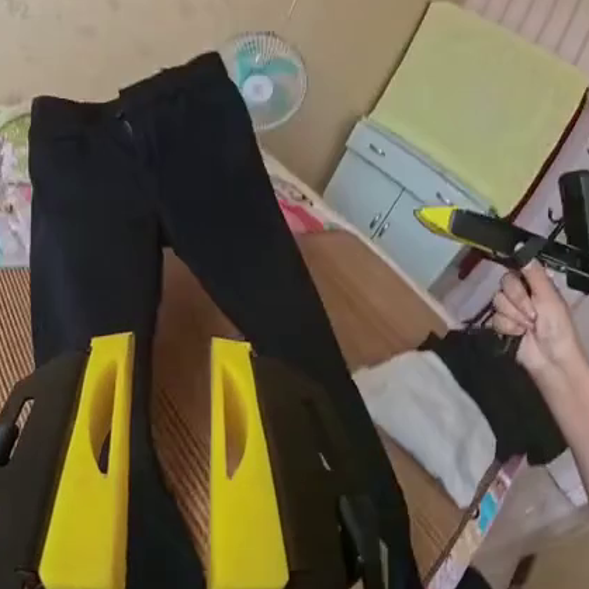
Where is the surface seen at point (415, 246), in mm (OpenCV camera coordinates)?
(650, -259, 2138)

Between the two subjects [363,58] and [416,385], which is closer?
[416,385]

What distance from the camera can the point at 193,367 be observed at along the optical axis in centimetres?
56.9

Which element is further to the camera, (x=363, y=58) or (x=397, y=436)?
(x=363, y=58)

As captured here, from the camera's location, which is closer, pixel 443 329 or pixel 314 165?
pixel 443 329

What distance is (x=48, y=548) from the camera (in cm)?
5.0

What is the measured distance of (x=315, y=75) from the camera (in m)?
1.831

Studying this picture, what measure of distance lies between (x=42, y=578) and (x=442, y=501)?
743mm

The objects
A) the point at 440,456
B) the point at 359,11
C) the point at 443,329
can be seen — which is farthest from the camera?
the point at 359,11

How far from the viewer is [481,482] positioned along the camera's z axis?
737mm

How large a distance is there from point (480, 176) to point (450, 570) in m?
1.894

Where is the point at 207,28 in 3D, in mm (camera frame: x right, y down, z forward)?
(-257, -1011, 1320)

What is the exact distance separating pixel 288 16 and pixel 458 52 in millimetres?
1004

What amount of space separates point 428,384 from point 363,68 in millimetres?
1825

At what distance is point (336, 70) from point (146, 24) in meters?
1.035

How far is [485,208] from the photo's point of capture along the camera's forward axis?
74.80 inches

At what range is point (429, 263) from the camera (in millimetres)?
2103

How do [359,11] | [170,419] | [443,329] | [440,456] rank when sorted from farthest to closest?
1. [359,11]
2. [443,329]
3. [440,456]
4. [170,419]

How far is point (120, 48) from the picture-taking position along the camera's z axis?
1146 millimetres

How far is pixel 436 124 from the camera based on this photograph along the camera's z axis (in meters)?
2.063

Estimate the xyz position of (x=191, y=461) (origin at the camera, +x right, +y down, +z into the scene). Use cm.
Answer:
(-12.1, 20.7, 45.3)

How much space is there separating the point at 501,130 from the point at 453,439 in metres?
1.774

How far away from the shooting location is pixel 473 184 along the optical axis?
6.546 feet
